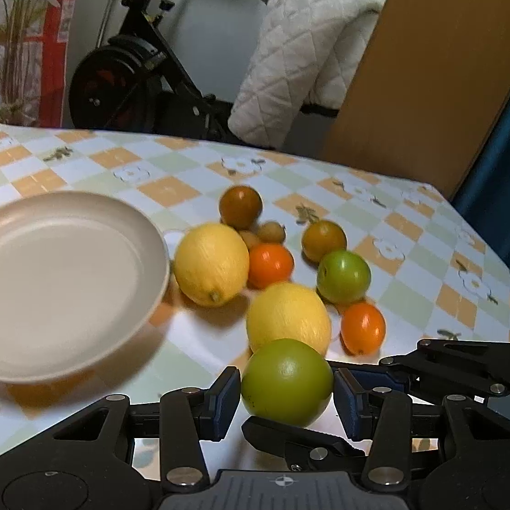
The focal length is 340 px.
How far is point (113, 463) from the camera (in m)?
0.059
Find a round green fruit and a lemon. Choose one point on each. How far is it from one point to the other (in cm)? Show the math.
Round green fruit: at (287, 381), depth ≈ 14.6 cm
Lemon: at (289, 317), depth ≈ 21.1 cm
Offset in the image plane ≈ 2.4 cm
Depth offset = 21.1 - 14.6 = 6.5 cm
Total distance = sqrt(offset in the image plane^2 + depth offset^2) = sqrt(2.4^2 + 6.5^2) = 6.9 cm
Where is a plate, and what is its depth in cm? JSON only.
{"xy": [0, 360], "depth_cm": 15.9}
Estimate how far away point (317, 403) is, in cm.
14.9
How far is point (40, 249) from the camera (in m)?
0.231
